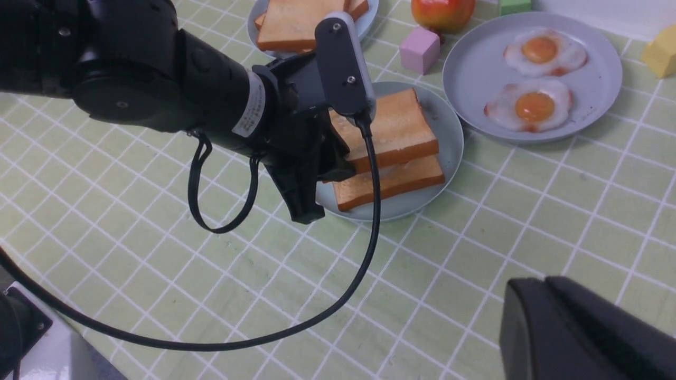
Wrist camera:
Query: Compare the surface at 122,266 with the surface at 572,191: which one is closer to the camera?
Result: surface at 572,191
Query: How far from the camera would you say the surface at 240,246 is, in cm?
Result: 54.1
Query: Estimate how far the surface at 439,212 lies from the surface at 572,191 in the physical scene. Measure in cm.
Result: 13.1
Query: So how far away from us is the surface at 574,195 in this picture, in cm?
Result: 47.6
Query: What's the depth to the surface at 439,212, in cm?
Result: 50.2
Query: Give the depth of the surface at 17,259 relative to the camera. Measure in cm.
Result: 60.9
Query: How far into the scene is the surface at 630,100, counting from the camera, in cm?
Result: 51.3
